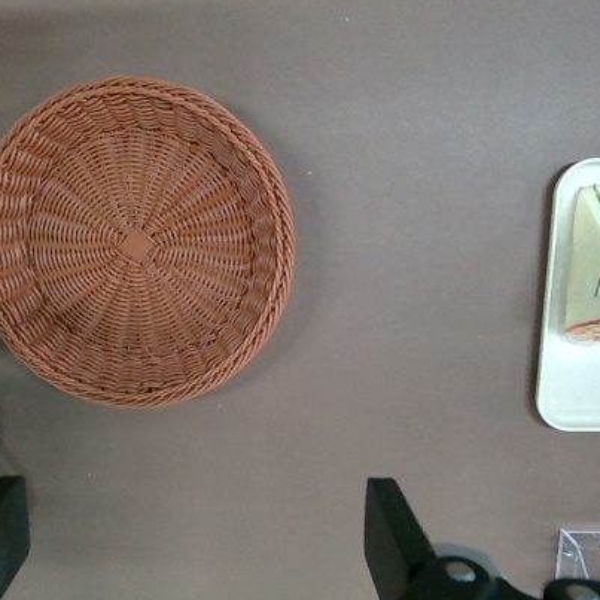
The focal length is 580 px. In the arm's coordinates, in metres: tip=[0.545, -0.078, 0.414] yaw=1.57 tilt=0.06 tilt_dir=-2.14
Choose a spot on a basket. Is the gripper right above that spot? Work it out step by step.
Basket: at (131, 241)
Spot straight below the gripper: (247, 302)
Error right in the picture ≈ -0.110 m
Error up in the picture ≈ 0.058 m
Picture right, in the arm's axes = (cos(yaw), sin(yaw)) = (cos(1.57), sin(1.57)) = (0.001, 1.000)
Picture up, in the arm's axes = (-sin(yaw), cos(yaw)) = (-1.000, 0.001)
Move = error right × picture right + error up × picture up = -0.110 × (0.001, 1.000) + 0.058 × (-1.000, 0.001) = (-0.058, -0.110) m
Goal = tip + move = (0.545, -0.078) + (-0.058, -0.110) = (0.487, -0.188) m
Distance to move = √((-0.058)² + (-0.110)²) = 0.124 m
Lined up (within 0.02 m)? 0.124 ≥ 0.02, so no
